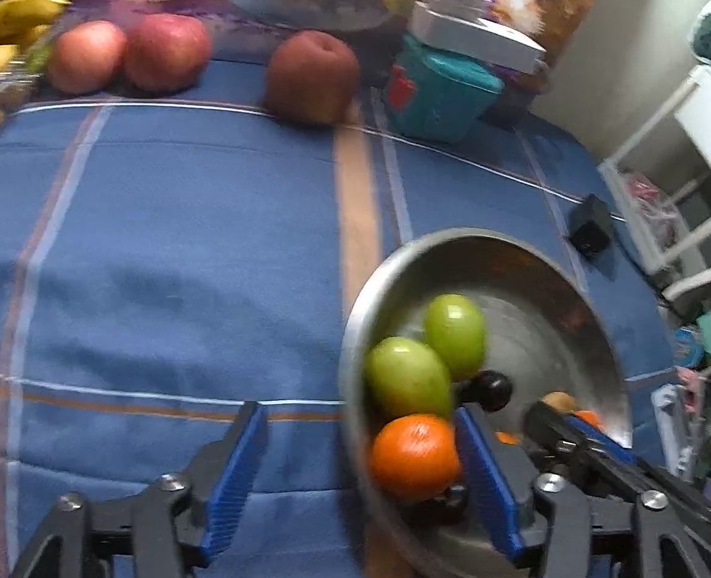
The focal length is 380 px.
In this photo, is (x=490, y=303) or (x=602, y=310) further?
(x=602, y=310)

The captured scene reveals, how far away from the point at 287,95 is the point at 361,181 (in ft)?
0.282

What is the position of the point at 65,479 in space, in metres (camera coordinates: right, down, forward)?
(-0.139, 0.088, 0.121)

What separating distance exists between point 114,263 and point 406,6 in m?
0.319

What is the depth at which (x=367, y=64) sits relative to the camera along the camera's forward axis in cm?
32.2

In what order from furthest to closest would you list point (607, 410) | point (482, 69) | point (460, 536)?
point (482, 69), point (607, 410), point (460, 536)

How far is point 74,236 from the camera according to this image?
175mm

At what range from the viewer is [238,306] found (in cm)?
19.1

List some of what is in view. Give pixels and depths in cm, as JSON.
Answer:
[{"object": "blue striped cloth", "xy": [137, 257], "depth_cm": 18.4}, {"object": "metal bowl", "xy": [553, 269], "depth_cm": 25.3}]

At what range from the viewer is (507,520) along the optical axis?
0.064 m

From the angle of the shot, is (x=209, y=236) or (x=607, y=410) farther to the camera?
(x=607, y=410)

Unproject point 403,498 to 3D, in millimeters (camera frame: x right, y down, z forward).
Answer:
(20, 87, 140)

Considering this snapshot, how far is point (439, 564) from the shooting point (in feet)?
0.441

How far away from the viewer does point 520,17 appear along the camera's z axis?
0.281m

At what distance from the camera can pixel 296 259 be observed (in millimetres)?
215

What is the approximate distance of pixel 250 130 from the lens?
0.832 feet

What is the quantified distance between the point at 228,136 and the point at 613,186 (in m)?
0.572

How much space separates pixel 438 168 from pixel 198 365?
0.243m
